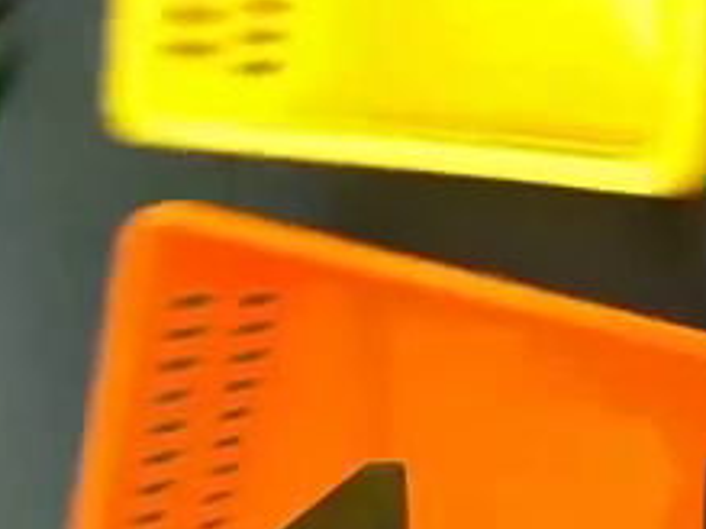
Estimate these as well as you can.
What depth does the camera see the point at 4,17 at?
290 mm from the camera.
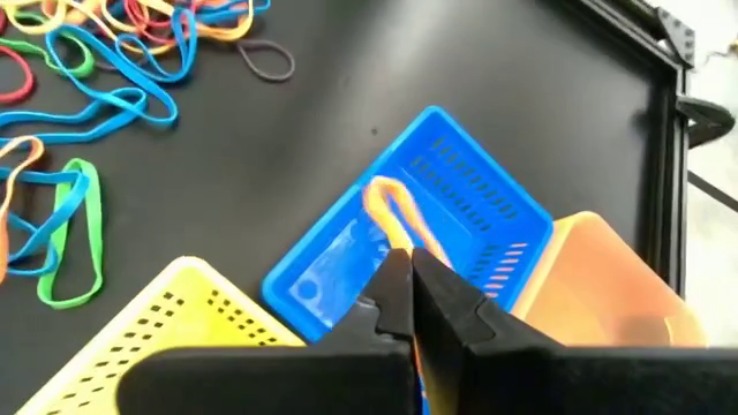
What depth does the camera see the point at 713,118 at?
393 mm from the camera.
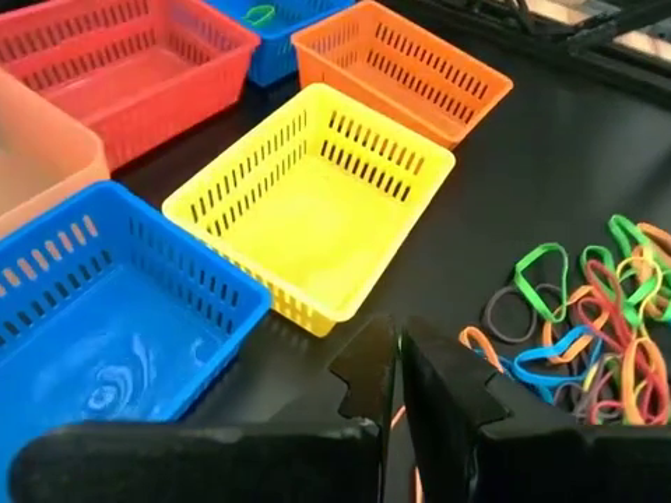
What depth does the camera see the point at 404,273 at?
306 mm from the camera.
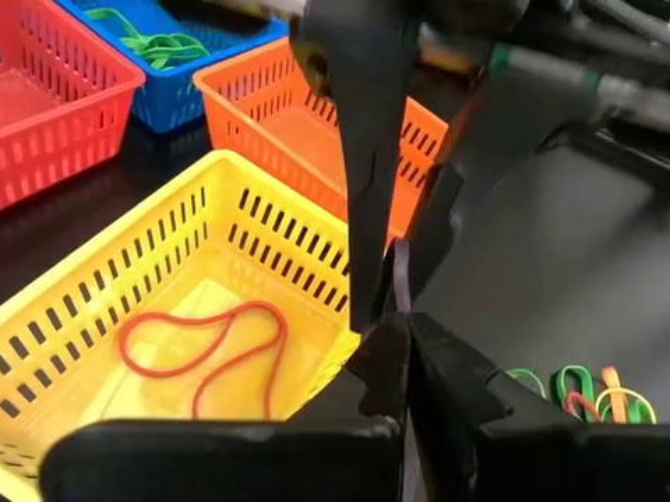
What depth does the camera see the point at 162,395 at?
203 mm from the camera.
